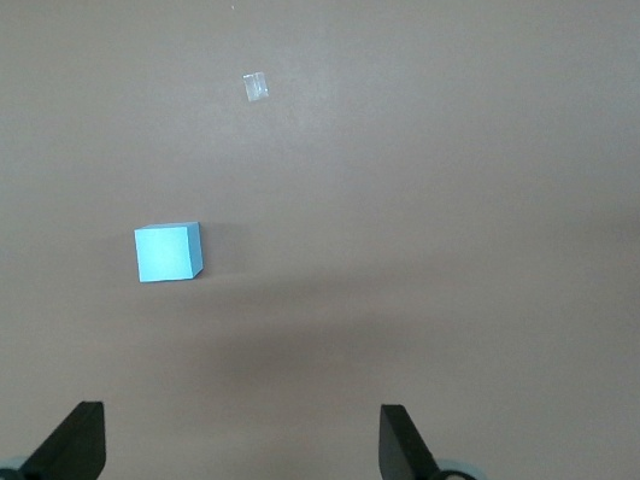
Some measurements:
Input: Is the blue block at (168, 251) farther from the right or left edge of the photo?
Output: right
Input: If only the right half of the picture were blacked out, would the blue block at (168, 251) be mostly blacked out too?
Output: no
